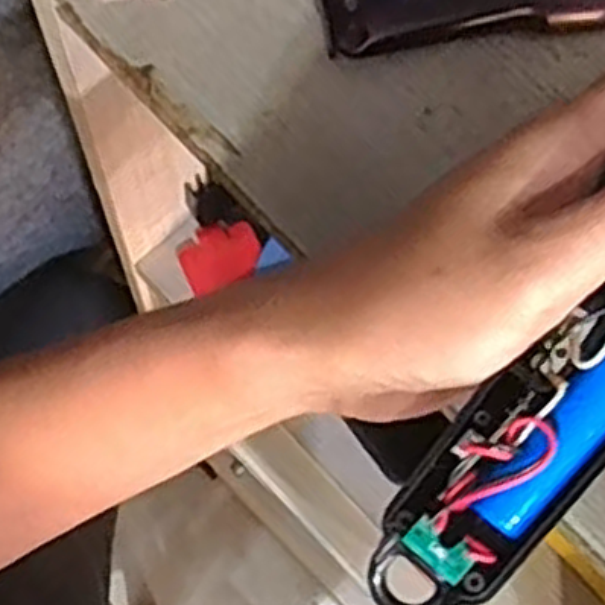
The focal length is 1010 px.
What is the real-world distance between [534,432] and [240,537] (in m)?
0.952

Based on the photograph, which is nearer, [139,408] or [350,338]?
[350,338]

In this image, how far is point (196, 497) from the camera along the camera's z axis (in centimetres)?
117.2

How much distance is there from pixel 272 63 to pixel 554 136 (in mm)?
125

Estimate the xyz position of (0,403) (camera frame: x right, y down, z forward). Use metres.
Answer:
(-0.094, 0.032, 0.312)

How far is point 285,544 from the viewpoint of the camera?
1174mm

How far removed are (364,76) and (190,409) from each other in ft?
0.442

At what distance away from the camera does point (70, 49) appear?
40.6 cm

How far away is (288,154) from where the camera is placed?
0.350 m

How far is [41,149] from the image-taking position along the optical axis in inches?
26.06

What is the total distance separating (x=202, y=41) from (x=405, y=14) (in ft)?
0.231

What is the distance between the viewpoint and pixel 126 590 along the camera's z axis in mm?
1139

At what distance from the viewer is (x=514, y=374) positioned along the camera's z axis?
0.879 ft

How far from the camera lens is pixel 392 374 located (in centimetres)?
27.0

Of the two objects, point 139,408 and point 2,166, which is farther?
point 2,166

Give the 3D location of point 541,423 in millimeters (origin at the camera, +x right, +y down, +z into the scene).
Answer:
(61, 31, 261)

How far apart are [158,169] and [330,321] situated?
0.294 m

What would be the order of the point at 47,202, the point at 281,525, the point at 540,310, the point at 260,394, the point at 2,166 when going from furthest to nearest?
the point at 281,525, the point at 47,202, the point at 2,166, the point at 260,394, the point at 540,310

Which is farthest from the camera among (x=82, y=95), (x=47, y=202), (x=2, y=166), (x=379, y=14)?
(x=47, y=202)

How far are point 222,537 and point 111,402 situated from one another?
35.55 inches

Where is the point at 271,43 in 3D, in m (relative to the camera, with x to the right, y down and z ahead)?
(-0.011, -0.090, 0.361)

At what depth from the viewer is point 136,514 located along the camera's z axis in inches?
45.54
